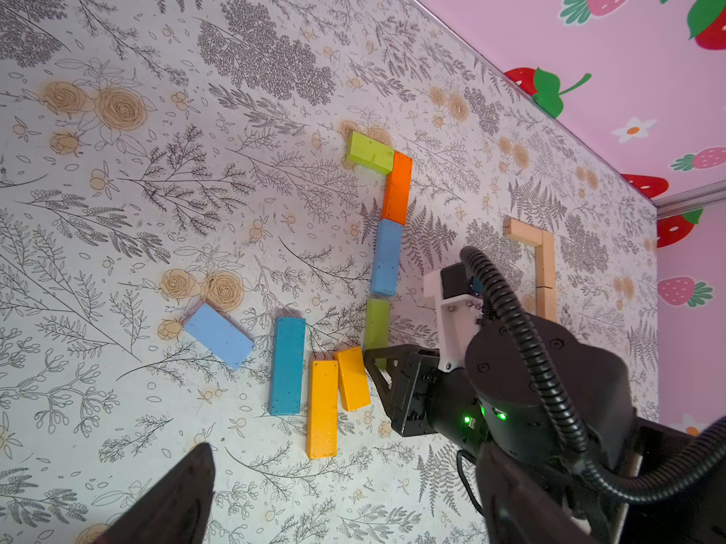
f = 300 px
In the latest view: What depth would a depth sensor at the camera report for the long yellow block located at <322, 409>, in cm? 30.6cm
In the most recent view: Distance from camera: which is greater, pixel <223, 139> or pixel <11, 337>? pixel <223, 139>
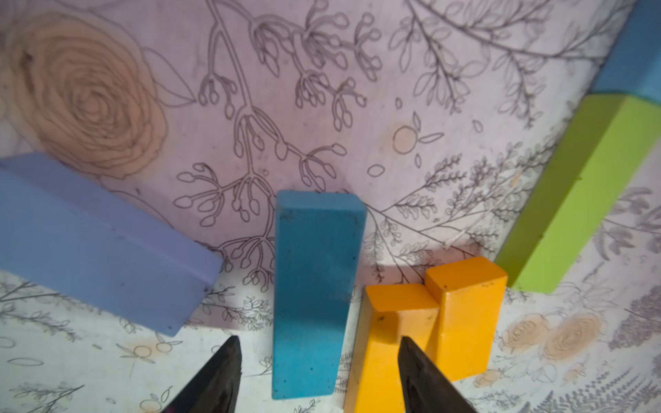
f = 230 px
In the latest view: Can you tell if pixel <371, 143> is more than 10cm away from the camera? no
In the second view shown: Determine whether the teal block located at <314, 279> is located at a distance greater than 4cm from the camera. yes
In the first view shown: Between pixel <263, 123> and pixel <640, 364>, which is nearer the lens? pixel <263, 123>
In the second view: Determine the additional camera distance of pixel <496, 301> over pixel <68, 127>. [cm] 3.3cm
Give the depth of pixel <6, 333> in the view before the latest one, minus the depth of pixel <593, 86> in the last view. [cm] 13.4cm
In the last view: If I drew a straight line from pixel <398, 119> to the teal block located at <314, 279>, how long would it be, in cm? 5.8cm
